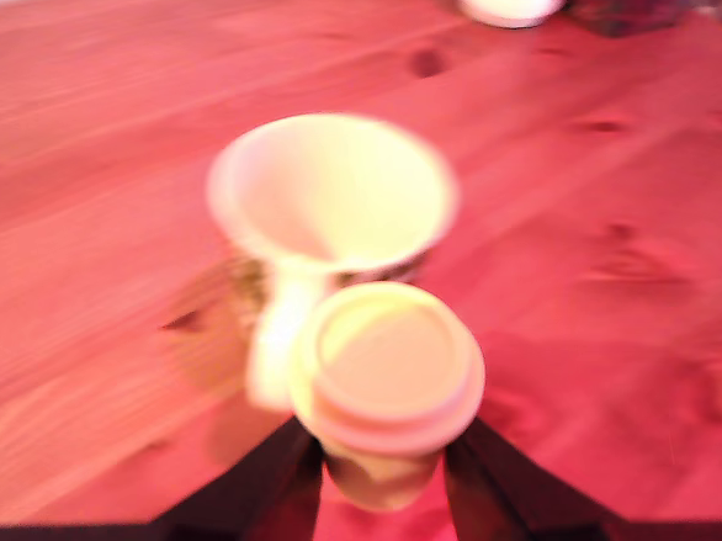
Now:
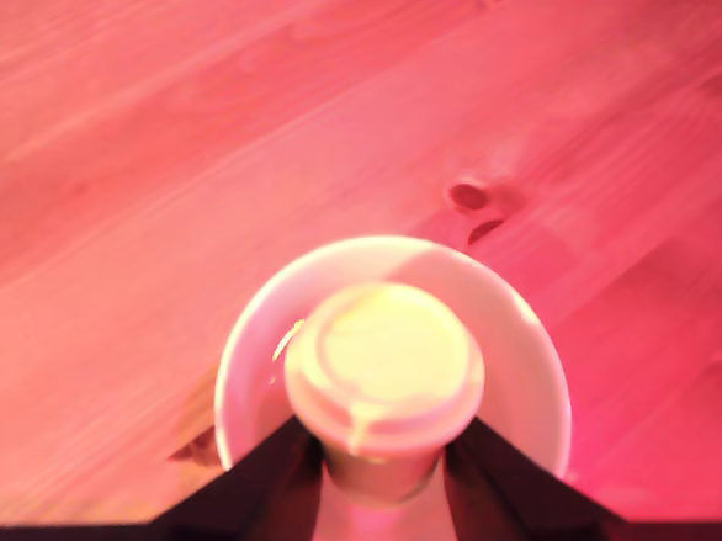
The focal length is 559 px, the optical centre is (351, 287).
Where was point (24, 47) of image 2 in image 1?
[71, 89]
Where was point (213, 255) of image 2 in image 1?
[202, 208]
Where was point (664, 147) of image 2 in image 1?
[537, 159]
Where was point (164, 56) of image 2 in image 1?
[175, 98]
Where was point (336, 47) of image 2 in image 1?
[300, 98]
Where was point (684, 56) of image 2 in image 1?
[549, 112]
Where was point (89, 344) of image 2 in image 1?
[101, 256]
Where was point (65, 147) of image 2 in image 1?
[96, 143]
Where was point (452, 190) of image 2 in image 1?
hidden
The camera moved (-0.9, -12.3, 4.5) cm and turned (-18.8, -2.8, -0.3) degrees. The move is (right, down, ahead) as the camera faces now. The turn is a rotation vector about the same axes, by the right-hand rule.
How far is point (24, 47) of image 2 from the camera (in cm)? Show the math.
Match in image 1: (71, 89)
Lens distortion: small
Without the rotation = (71, 89) rotated by (18.8, 2.8, 0.3) degrees = (55, -147)
Parallax in y = -147 - 47 = -194 px
Pixels from centre = -147 - 287 = -434 px
Depth = (focal length * move down - pixels from centre * move ahead) / parallax = (559 * (-12.3) - (-434) * 4.5) / (-194) = (-6875.7 - (-1953)) / (-194) = -4922.7 / (-194) = 25.4 cm
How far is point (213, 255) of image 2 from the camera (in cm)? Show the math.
Match in image 1: (202, 208)
Lens distortion: small
Without the rotation = (202, 208) rotated by (18.8, 2.8, 0.3) degrees = (218, 6)
Parallax in y = 6 - 255 = -249 px
Pixels from centre = 6 - 287 = -281 px
Depth = (focal length * move down - pixels from centre * move ahead) / parallax = (559 * (-12.3) - (-281) * 4.5) / (-249) = (-6875.7 - (-1264.5)) / (-249) = -5611.2 / (-249) = 22.5 cm
